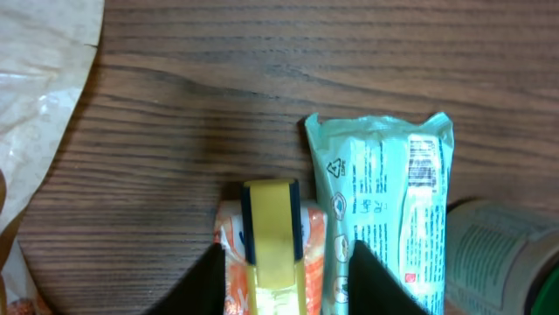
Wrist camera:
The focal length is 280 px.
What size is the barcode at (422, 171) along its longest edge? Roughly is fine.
It's about 1 in long.
